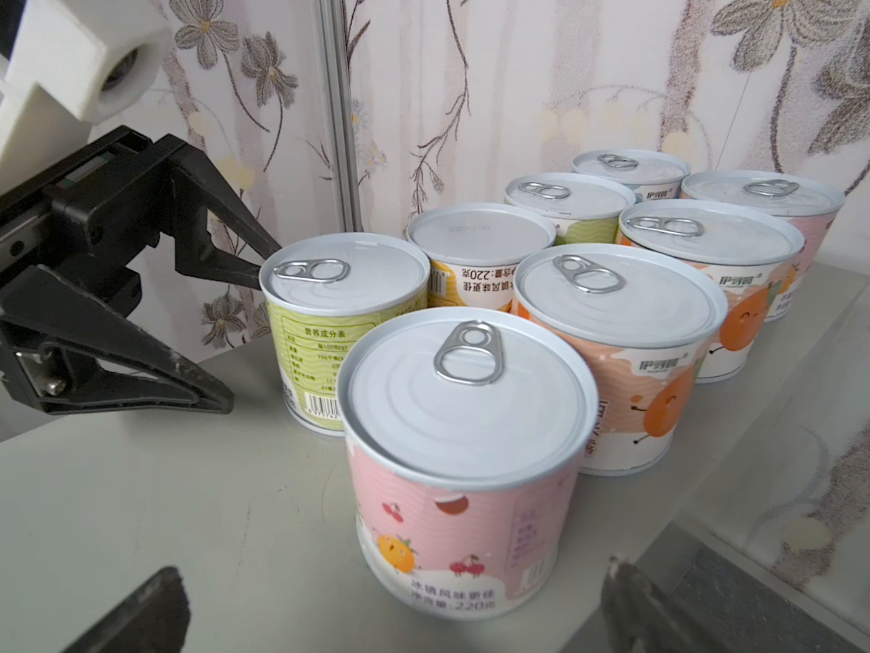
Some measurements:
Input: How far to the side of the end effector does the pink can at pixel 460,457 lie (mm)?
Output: Right 18 millimeters
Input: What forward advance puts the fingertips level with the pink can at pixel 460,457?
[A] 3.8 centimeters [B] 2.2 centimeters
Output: B
